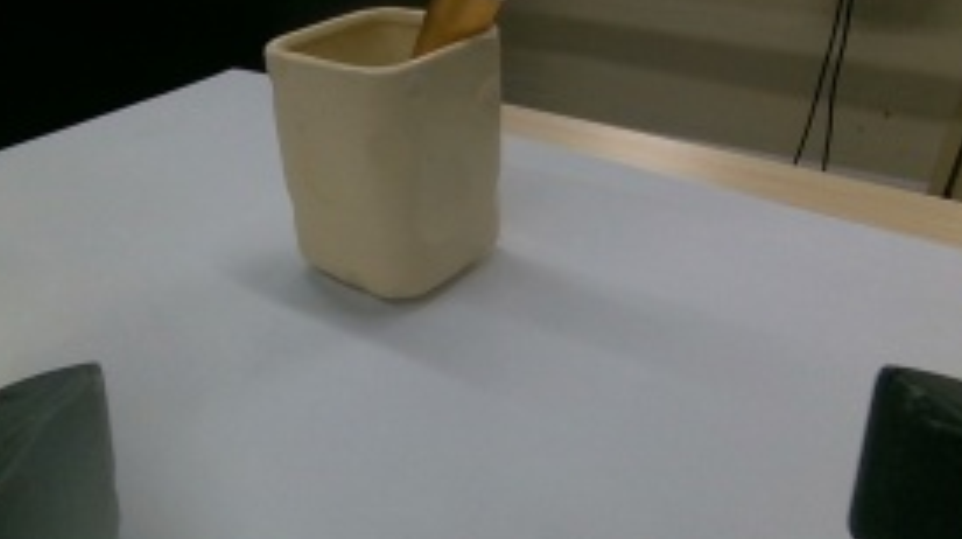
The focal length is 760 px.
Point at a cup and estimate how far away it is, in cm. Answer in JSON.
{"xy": [383, 117], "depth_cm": 29.0}
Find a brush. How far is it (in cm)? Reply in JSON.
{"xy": [460, 5], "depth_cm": 30.3}
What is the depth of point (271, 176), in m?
0.478
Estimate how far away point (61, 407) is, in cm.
7.6
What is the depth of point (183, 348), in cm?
33.3
